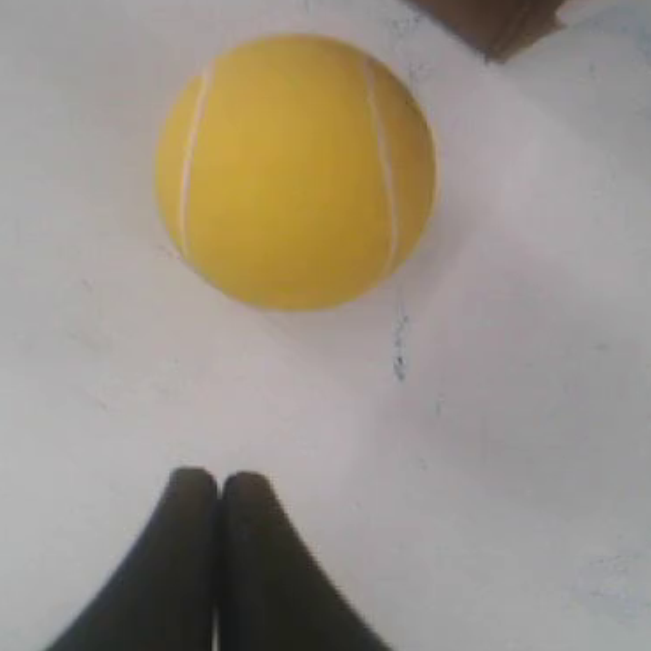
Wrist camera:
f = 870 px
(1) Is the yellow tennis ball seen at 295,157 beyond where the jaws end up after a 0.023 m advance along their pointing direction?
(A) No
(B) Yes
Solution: B
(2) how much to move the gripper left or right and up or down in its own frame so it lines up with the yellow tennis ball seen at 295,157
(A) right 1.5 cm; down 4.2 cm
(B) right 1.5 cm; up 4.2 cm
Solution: B
